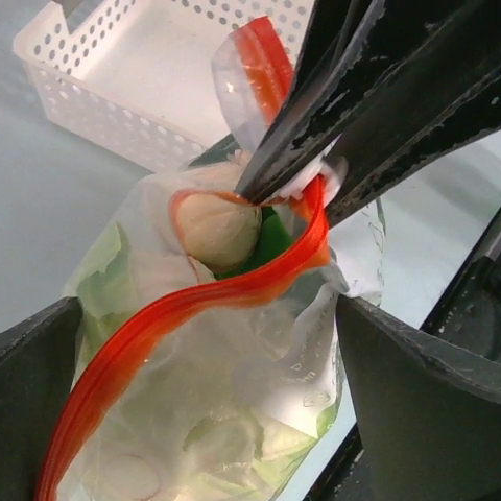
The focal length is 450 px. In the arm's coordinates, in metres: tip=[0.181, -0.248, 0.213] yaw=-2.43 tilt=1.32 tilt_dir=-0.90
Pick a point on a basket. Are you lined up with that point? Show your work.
Basket: at (119, 73)
Where the gripper would land, going straight down: (211, 308)
Error right in the picture ≈ -0.064 m
Error up in the picture ≈ 0.306 m
Picture right, in the arm's axes = (cos(yaw), sin(yaw)) = (cos(-2.43), sin(-2.43)) = (-0.757, -0.653)
Picture up, in the arm's axes = (-sin(yaw), cos(yaw)) = (0.653, -0.757)
Move = error right · picture right + error up · picture up = -0.064 · (-0.757, -0.653) + 0.306 · (0.653, -0.757) = (0.248, -0.190) m
New position = tip + move = (0.181, -0.248) + (0.248, -0.190) = (0.429, -0.438) m
Distance to move = √(0.248² + (-0.190)²) = 0.312 m
Lined up (within 0.02 m)? 0.312 ≥ 0.02, so no
